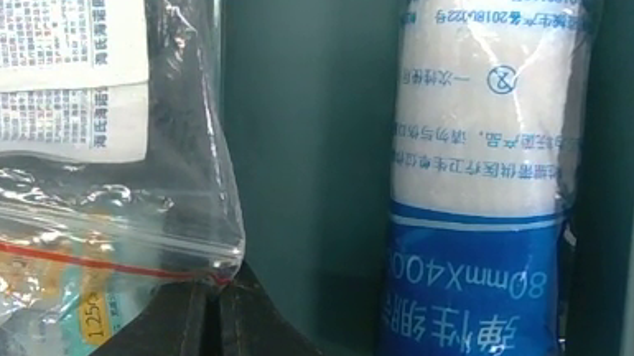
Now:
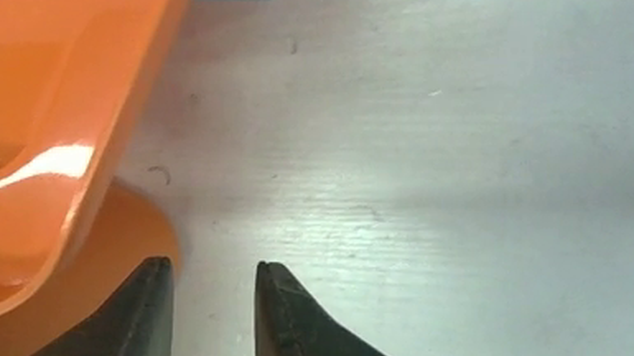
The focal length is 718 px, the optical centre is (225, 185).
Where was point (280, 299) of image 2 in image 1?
on the gripper
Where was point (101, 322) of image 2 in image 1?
on the gripper
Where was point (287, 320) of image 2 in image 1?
on the gripper
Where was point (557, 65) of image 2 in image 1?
out of view
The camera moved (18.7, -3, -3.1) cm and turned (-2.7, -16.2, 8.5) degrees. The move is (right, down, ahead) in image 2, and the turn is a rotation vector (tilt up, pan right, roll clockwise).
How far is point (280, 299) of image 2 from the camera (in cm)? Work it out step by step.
Same point in image 1: it moves with the camera, so can't triangulate
Depth ≈ 11.6 cm
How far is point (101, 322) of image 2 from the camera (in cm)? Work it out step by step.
Same point in image 1: it moves with the camera, so can't triangulate
Depth ≈ 10.5 cm
